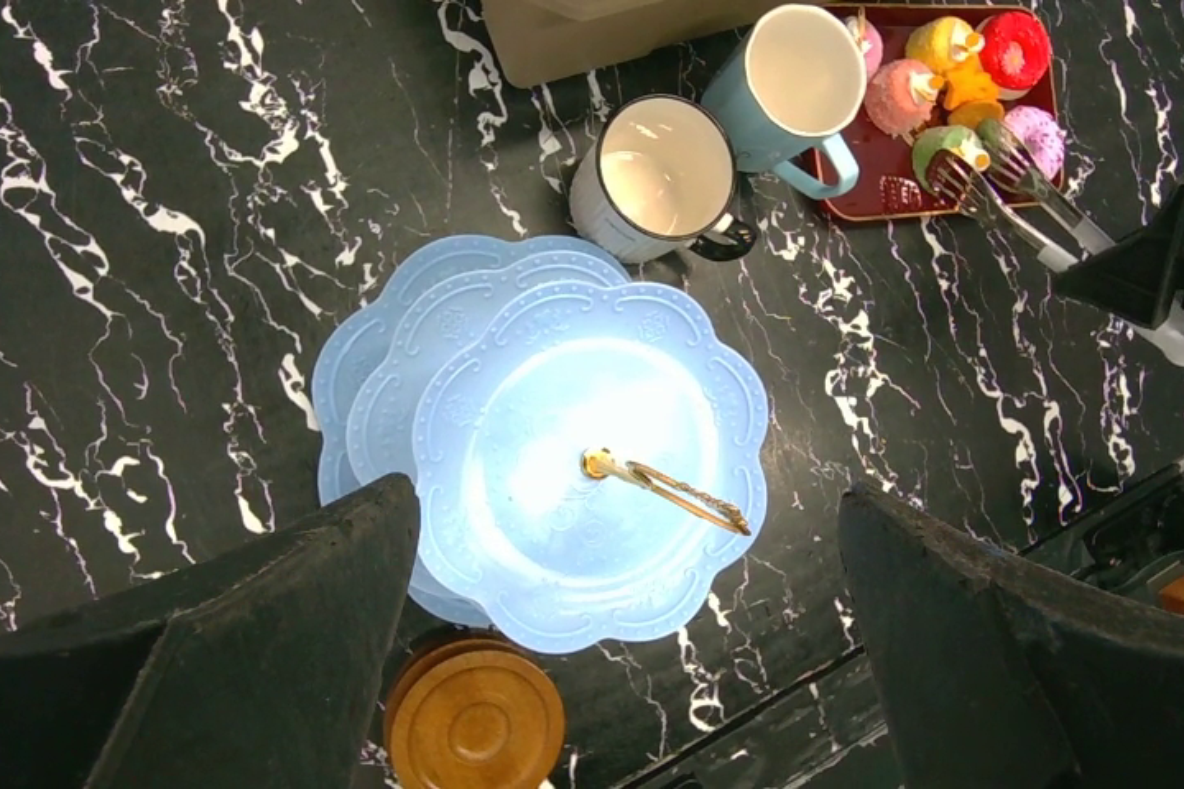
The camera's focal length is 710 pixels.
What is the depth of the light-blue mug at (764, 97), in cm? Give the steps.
Physical size ≈ 9.9 cm
Opposite edges: (707, 92), (859, 106)
Size in the image = √((859 - 707)² + (106 - 92)²) = 153 px
Distance = focal length × physical size / size in the image = 710 × 9.9 / 153 = 45.9 cm
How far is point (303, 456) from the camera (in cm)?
45.6
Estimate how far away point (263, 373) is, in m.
0.450
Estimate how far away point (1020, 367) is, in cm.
61.9
